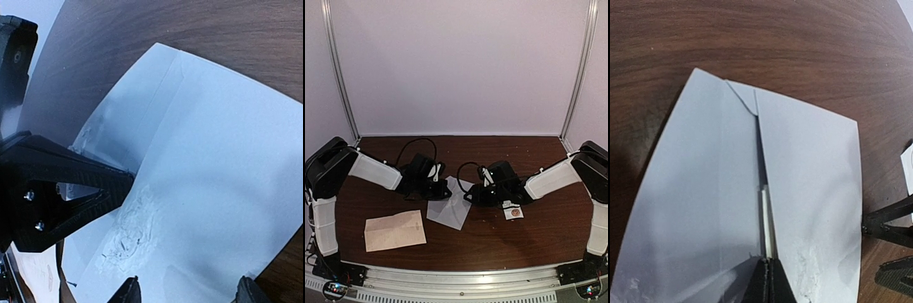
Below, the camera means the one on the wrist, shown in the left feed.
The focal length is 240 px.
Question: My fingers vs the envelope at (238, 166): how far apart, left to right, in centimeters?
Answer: Right: 2.2 centimeters.

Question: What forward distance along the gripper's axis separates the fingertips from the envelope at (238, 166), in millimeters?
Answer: Roughly 33 millimeters.

